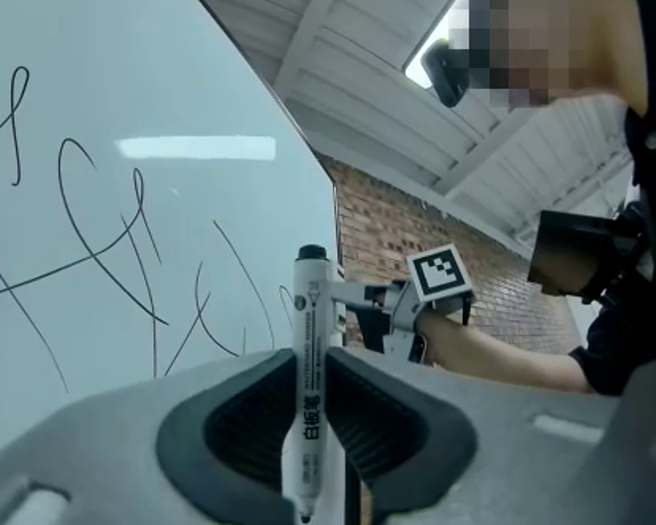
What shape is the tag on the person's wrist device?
Square
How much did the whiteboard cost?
Can't tell from the photo
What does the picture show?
A gripper holds a whiteboard marker upright beside a whiteboard with black scribbles, while a person with a blurred face stands on the right in front of a brick wall.
camera to point (350, 24) distance pls
1.03 metres
